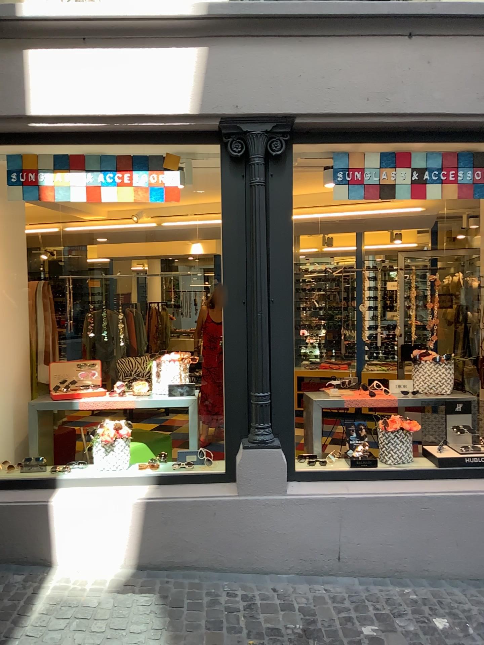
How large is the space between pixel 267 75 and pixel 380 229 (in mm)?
2224

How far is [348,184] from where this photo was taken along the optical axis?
3391 millimetres

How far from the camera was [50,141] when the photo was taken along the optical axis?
3318mm

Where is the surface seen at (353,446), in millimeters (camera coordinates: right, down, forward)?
(759, 866, 3711)

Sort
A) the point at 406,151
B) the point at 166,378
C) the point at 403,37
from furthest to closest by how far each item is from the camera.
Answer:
the point at 166,378, the point at 406,151, the point at 403,37

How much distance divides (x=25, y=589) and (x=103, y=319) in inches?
72.2

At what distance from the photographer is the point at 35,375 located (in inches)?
164

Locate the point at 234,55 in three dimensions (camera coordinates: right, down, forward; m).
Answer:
(-0.05, -1.55, 3.15)

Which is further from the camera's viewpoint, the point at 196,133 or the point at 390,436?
the point at 390,436

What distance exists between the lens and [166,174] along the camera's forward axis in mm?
3369

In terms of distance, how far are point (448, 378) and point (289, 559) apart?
177 cm

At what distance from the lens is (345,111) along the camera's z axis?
126 inches

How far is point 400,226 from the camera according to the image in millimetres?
4949

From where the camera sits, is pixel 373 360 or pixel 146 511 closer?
pixel 146 511

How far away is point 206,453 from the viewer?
3.69m

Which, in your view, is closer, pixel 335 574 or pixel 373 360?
pixel 335 574

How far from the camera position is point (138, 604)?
2.94 m

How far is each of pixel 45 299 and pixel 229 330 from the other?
1.70m

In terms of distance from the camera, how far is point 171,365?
13.1 feet

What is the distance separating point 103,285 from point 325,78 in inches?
82.5

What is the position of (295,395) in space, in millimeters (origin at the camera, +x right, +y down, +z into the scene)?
(368, 531, 3807)

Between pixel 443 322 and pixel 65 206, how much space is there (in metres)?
2.80

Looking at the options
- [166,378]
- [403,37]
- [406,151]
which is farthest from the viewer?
[166,378]
